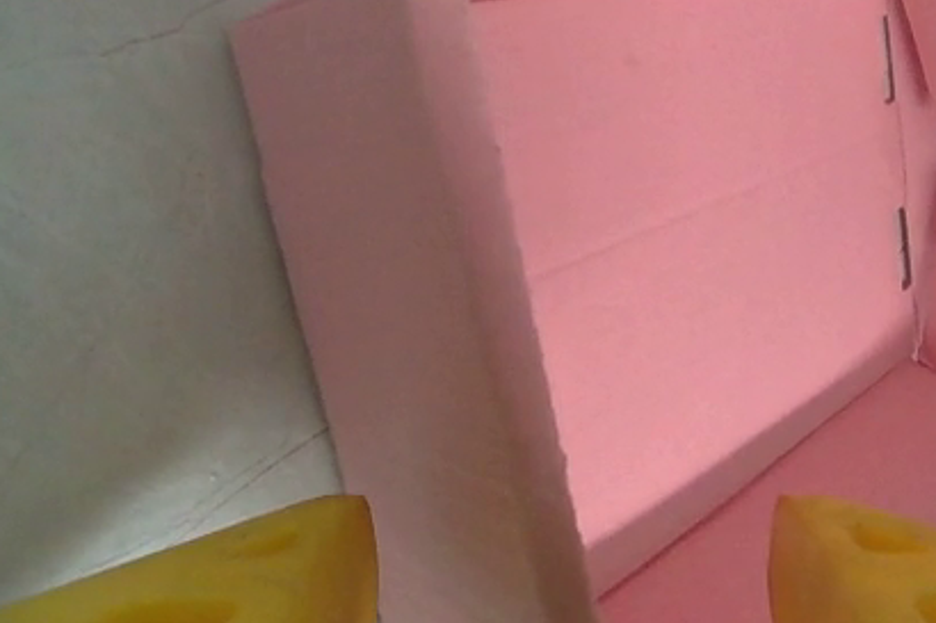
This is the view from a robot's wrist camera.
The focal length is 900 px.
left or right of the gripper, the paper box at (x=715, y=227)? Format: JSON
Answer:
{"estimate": "right"}
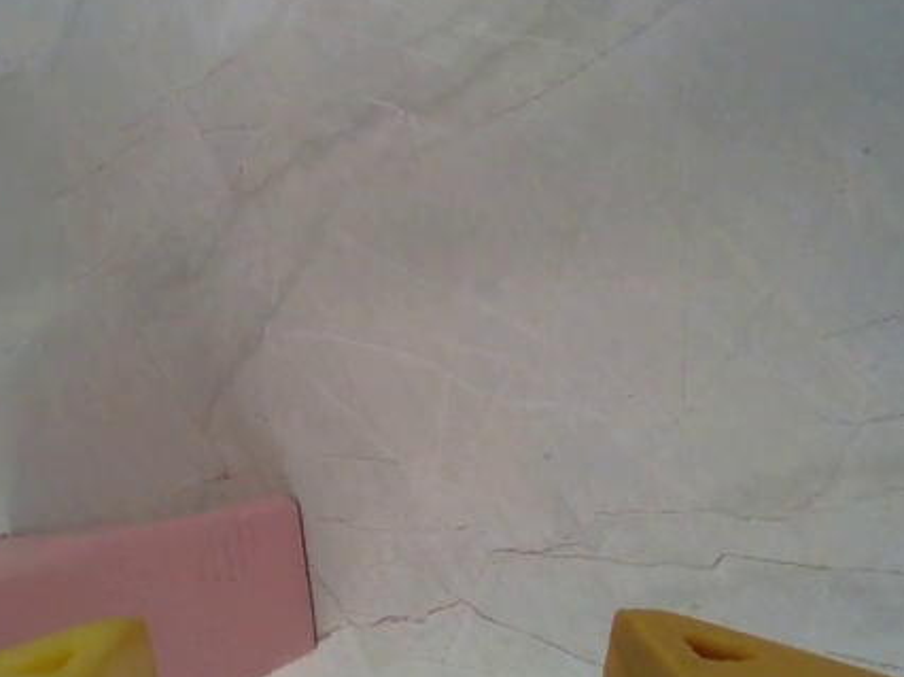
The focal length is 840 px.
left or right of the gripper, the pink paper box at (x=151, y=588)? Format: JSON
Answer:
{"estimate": "left"}
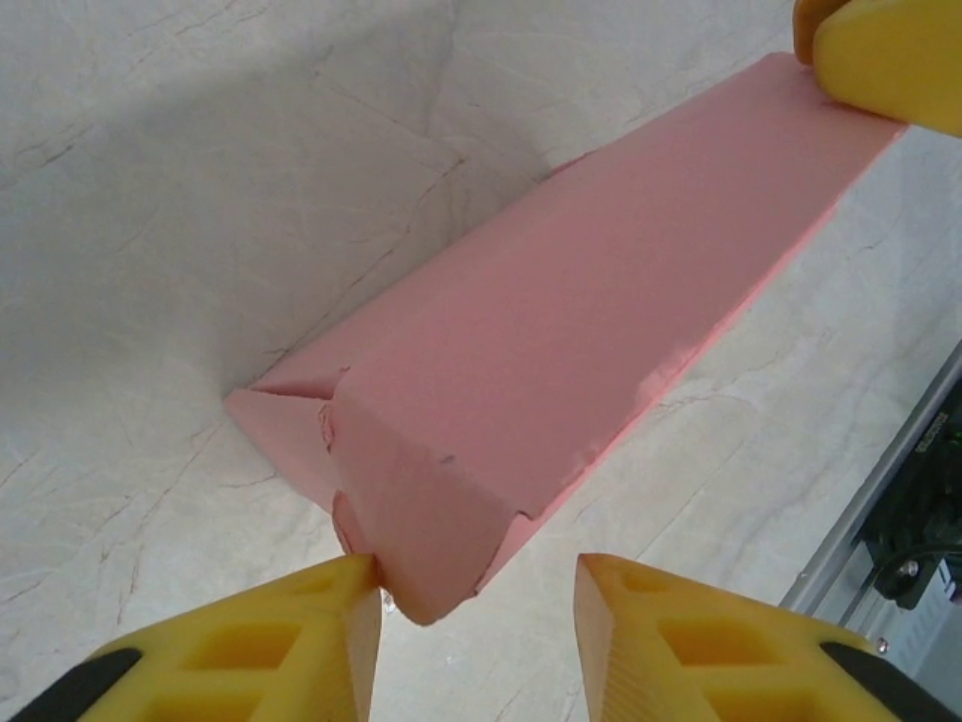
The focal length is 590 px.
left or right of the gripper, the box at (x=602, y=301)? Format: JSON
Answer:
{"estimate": "right"}
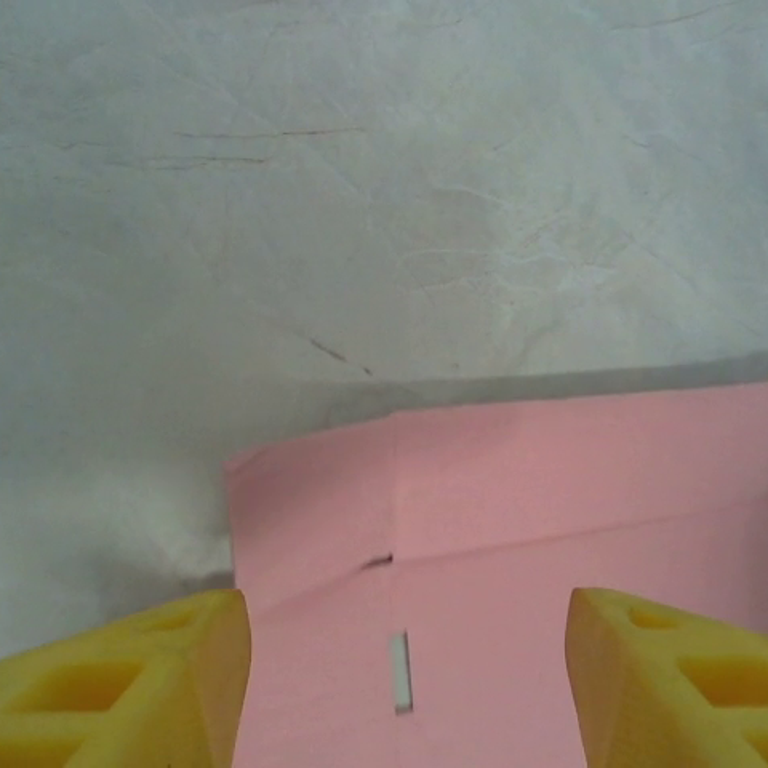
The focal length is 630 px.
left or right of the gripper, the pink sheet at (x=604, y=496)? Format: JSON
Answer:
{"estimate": "right"}
